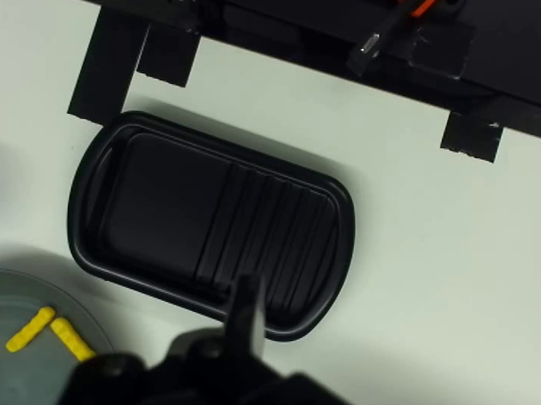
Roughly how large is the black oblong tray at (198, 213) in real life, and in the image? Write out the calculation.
Real size ≈ 26.0 cm
Edge pixels: (75, 178), (346, 273)
Size in the image = √((346 - 75)² + (273 - 178)²) = 287 px
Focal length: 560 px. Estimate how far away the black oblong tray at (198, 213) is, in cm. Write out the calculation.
Distance from the camera = focal length · real size / size in the image = 560 · 26.0 / 287 = 50.7 cm
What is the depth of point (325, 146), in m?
0.52
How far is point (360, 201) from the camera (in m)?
0.52
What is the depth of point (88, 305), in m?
0.54
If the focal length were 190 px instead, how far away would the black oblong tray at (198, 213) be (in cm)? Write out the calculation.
Distance from the camera = focal length · real size / size in the image = 190 · 26.0 / 287 = 17.2 cm
